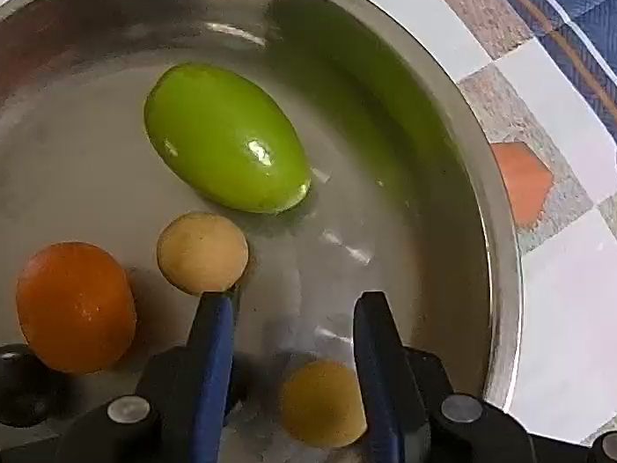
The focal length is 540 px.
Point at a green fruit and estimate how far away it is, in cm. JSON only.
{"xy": [214, 127], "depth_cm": 15.0}
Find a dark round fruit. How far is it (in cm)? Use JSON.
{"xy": [14, 385], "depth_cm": 14.6}
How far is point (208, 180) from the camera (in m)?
0.153
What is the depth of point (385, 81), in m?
0.155
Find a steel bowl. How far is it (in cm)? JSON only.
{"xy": [18, 147], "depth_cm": 19.4}
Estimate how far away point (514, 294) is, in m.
0.121
